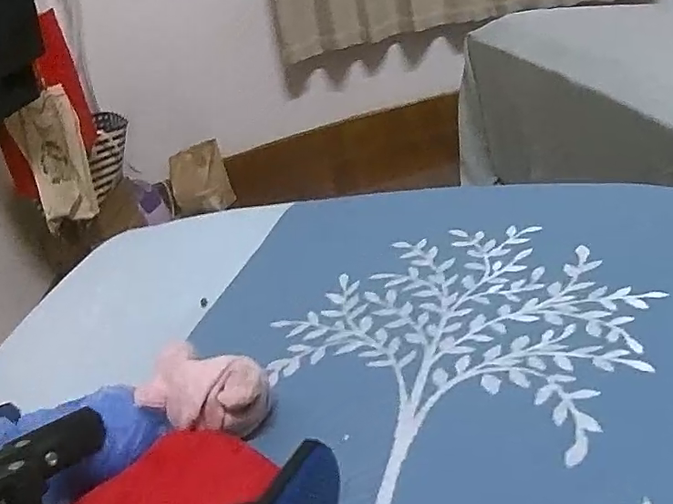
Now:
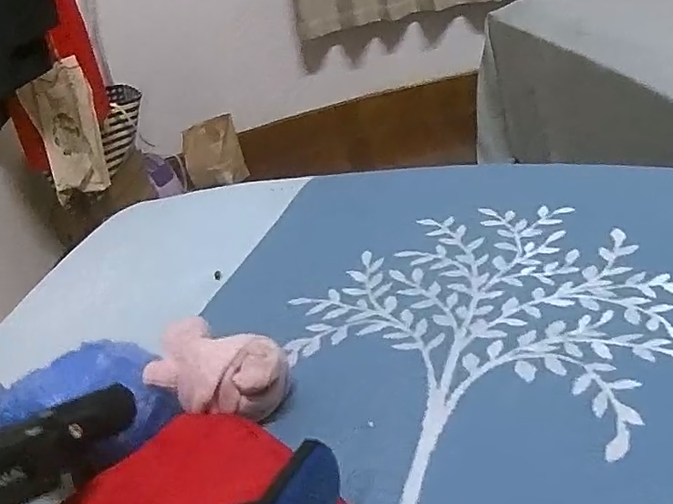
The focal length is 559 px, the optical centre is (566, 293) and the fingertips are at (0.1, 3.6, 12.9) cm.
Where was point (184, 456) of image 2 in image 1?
[173, 470]
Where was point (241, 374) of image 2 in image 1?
[225, 392]
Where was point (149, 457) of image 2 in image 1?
[139, 473]
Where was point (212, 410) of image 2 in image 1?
[198, 427]
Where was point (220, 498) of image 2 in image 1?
out of view
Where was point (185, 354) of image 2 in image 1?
[173, 376]
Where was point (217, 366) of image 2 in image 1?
[203, 386]
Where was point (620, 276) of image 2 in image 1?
[583, 291]
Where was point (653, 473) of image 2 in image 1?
[611, 476]
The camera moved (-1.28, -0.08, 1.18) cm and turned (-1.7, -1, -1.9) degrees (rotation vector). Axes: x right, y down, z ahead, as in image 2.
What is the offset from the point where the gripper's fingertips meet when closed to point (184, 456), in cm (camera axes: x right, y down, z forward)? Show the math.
Same point in image 1: (173, 470)
Lens distortion: too large to triangulate
Depth by eye ≈ 15.9 cm
Right of the camera ≈ -13.6 cm
Down from the camera ≈ 5.8 cm
From the fingertips = (right, down, depth) - fingertips = (-13.6, 5.8, 15.9) - (0.1, 3.6, 12.9) = (-13.7, 2.2, 3.0) cm
Between the fingers? no
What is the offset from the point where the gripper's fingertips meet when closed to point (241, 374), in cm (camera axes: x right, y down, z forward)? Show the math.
Same point in image 1: (225, 392)
Lens distortion: too large to triangulate
Depth by eye ≈ 18.9 cm
Right of the camera ≈ -12.6 cm
Down from the camera ≈ 3.1 cm
From the fingertips = (right, down, depth) - fingertips = (-12.6, 3.1, 18.9) - (0.1, 3.6, 12.9) = (-12.7, -0.5, 6.0) cm
Between the fingers? no
